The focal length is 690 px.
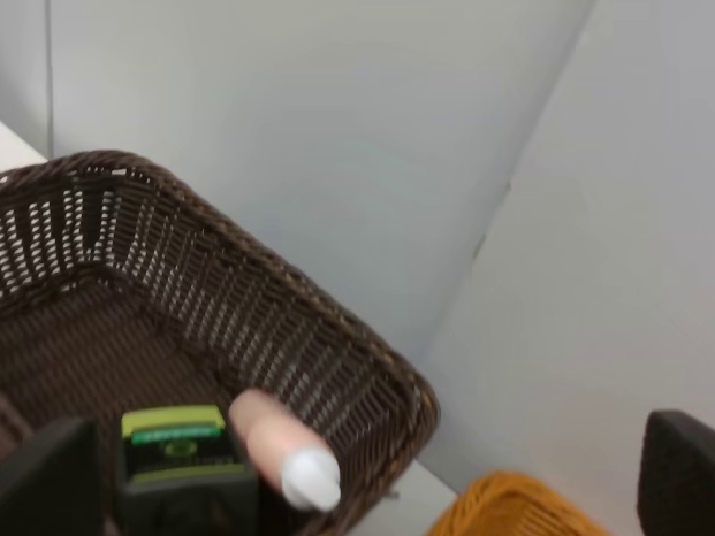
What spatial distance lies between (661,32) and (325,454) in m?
0.235

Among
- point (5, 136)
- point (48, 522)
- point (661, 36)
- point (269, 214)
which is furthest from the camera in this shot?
point (5, 136)

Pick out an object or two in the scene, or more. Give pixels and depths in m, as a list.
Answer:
- dark pump bottle (181, 451): 0.346 m

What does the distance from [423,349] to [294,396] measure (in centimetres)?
8.8

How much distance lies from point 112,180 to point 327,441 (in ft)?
0.753

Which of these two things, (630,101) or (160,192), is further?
(160,192)

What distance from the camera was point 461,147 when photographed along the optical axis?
361mm

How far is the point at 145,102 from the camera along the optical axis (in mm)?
526

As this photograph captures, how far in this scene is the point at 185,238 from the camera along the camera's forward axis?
1.527ft

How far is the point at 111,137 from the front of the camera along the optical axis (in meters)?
0.573

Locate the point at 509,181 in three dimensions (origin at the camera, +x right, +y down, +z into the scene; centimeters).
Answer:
(7.6, -4.4, 35.0)

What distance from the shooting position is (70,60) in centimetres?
56.8

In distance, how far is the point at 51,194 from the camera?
1.483 feet

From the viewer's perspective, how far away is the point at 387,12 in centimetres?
35.9

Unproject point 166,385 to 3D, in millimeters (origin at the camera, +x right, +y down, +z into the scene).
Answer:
(-124, 77, 453)

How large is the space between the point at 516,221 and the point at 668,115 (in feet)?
0.293

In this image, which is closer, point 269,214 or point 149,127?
point 269,214

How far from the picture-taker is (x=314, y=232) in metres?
0.459
